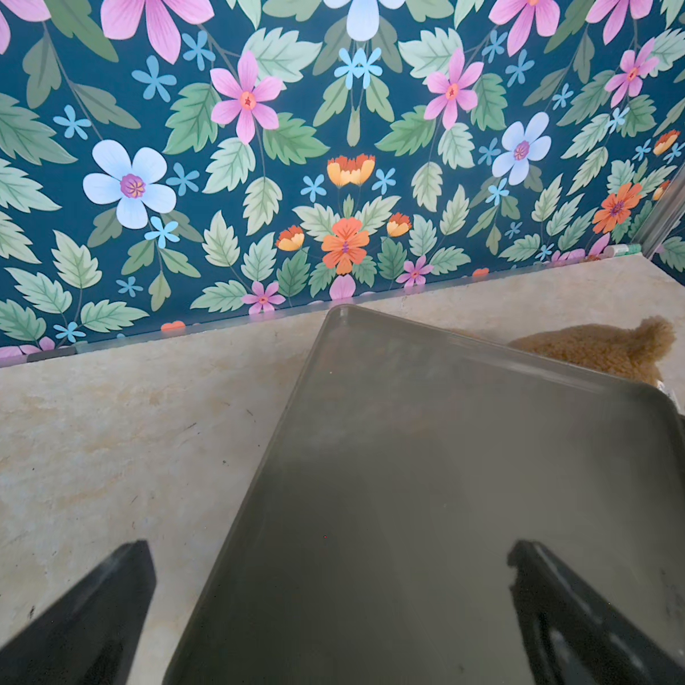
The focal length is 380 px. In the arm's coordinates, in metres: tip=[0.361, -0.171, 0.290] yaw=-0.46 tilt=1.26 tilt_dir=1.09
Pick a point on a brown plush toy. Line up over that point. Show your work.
Brown plush toy: pixel (624, 353)
Where the gripper would land: below the picture
Gap right in the picture ≈ 0.264 m
Gap up in the picture ≈ 0.204 m
Picture right, in the arm's axes = (cos(yaw), sin(yaw)) = (cos(-0.46), sin(-0.46)) = (0.896, -0.444)
Picture up, in the arm's axes = (-sin(yaw), cos(yaw)) = (0.444, 0.896)
Move = gap right * picture right + gap up * picture up = 0.264 * (0.896, -0.444) + 0.204 * (0.444, 0.896) = (0.327, 0.066) m
New position = tip + move = (0.361, -0.171) + (0.327, 0.066) = (0.688, -0.105) m
Length of the move = sqrt(0.327^2 + 0.066^2) = 0.334 m
Lined up already (within 0.02 m)? 0.334 >= 0.02, so no
